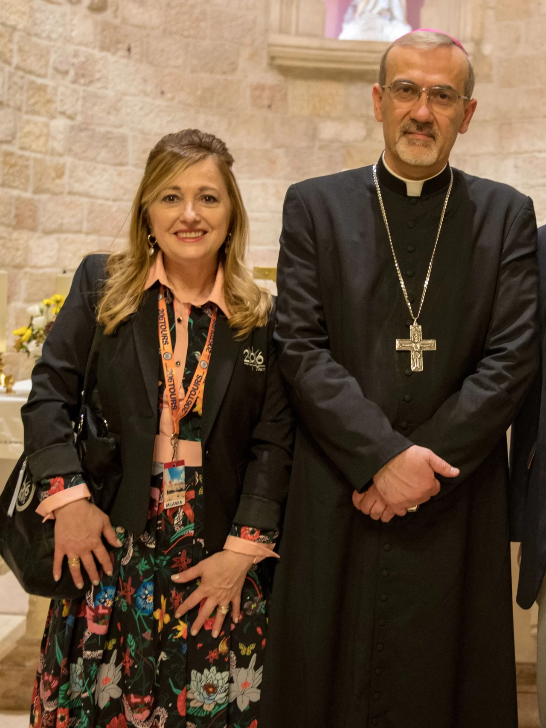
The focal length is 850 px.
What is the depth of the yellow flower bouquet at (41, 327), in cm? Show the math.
Endpoints: (57, 293), (29, 357)
Actual span ≈ 28.4 cm
Span in pixels = √((57 - 29)² + (357 - 293)²) = 70 px
Depth = focal length × actual span / span in pixels = 850 × 28.4 / 70 = 344.9 cm
